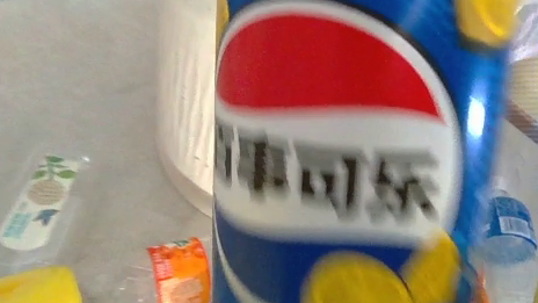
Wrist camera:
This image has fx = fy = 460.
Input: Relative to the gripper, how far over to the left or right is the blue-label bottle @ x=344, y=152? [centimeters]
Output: right by 0.5cm
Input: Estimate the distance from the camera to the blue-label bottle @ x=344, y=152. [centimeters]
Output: 6.8cm
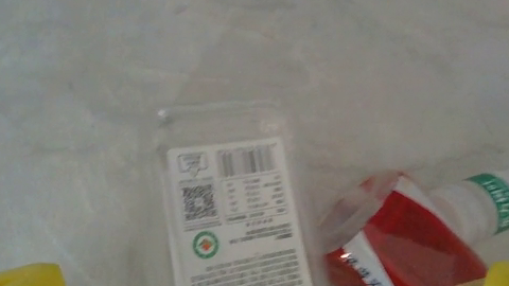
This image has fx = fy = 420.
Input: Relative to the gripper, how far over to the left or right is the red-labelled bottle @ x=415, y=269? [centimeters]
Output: right by 7.2cm
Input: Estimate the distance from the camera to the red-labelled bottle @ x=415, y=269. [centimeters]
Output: 20.8cm
